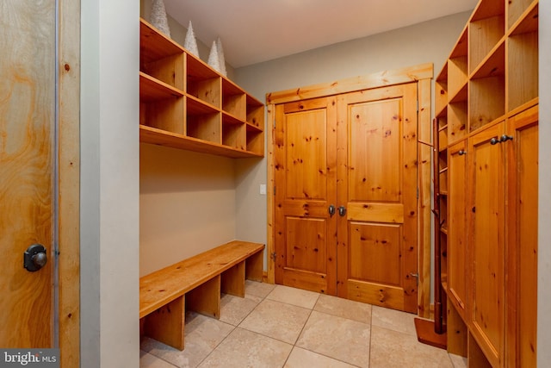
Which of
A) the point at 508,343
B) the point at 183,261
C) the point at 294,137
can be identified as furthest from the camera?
the point at 294,137

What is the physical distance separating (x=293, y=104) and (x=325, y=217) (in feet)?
4.49

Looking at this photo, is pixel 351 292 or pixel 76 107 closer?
pixel 76 107

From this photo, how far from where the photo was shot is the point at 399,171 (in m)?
2.05

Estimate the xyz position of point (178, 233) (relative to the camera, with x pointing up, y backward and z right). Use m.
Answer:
(-0.47, -1.96, -0.91)

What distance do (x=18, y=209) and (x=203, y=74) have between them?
1.57 metres

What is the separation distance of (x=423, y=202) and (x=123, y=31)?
251 cm

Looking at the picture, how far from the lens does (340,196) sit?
2.26 m

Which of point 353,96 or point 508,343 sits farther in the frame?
point 353,96

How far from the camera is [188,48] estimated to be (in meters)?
1.73

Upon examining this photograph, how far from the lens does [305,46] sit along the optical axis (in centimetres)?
234

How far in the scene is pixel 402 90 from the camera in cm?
204

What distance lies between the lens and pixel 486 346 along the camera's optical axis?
3.28 feet

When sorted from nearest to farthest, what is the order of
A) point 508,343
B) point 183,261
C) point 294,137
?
point 508,343 < point 183,261 < point 294,137

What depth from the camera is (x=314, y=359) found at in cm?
143

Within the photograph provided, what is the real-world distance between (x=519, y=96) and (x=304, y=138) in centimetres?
170

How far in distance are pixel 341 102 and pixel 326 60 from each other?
0.52 meters

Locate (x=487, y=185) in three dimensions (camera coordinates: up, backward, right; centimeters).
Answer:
(-1, -103, 104)

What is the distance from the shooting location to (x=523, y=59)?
2.93 ft

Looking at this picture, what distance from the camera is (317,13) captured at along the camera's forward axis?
6.18 feet

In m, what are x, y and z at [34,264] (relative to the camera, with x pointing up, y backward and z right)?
(-0.32, -0.82, -0.95)

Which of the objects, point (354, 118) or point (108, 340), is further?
point (354, 118)

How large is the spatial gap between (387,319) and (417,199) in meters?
1.13
